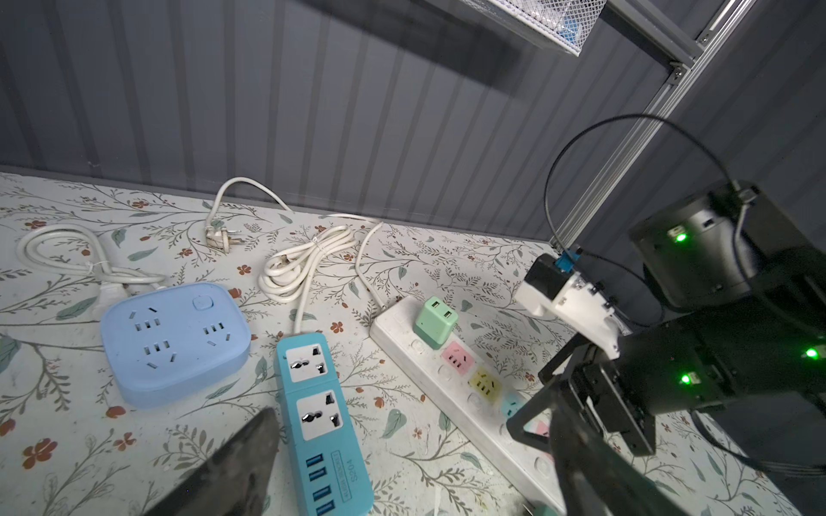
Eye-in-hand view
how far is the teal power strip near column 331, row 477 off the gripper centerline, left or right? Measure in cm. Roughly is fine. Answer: 6 cm to the left.
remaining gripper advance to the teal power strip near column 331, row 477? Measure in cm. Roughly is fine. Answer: 7 cm.
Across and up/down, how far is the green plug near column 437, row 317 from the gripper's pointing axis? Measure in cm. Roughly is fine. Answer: 3 cm to the right / 12 cm down.
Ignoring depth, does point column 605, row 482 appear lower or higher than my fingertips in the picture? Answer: Lower.
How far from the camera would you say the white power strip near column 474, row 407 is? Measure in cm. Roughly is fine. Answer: 31 cm.
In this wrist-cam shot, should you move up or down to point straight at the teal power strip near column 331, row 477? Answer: Down.
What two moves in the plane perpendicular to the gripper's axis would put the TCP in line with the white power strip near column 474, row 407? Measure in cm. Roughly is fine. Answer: 7 cm to the right / 19 cm down.
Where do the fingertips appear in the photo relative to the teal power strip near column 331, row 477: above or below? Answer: Above.
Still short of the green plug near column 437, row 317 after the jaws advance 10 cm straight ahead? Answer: Yes.
